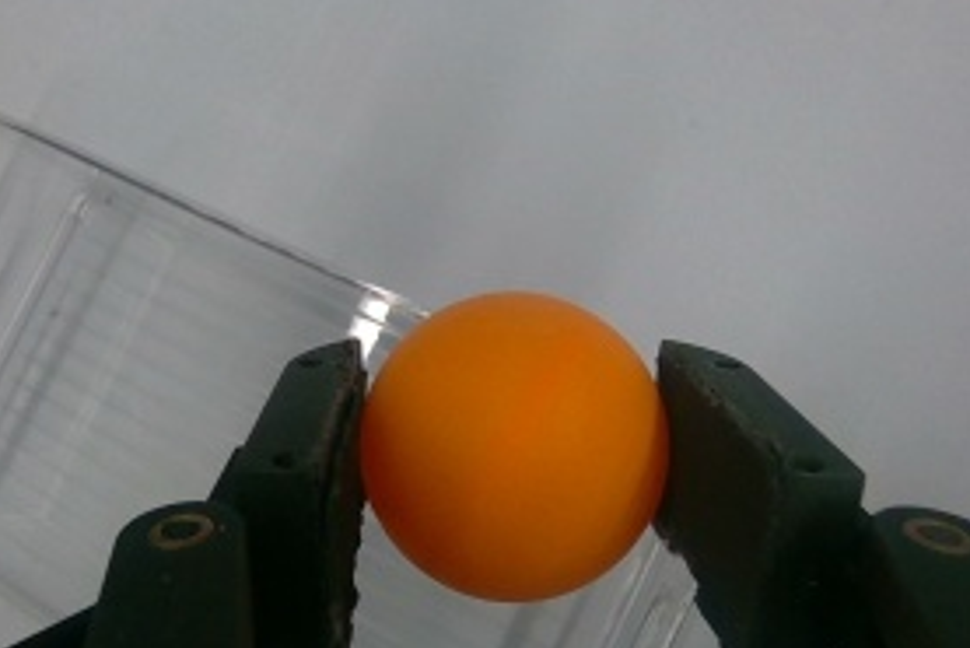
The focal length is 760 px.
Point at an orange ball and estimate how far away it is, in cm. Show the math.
Pixel: (513, 422)
Edges: (407, 338), (622, 554)
Size in the image = sqrt((622 - 407)^2 + (554 - 338)^2) = 305 px
Actual size ≈ 3.3 cm
Depth = focal length * actual size / size in the image = 760 * 3.3 / 305 = 8.2 cm
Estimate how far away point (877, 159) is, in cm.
24.4
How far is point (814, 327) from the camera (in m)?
0.242
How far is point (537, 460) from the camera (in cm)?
7.6
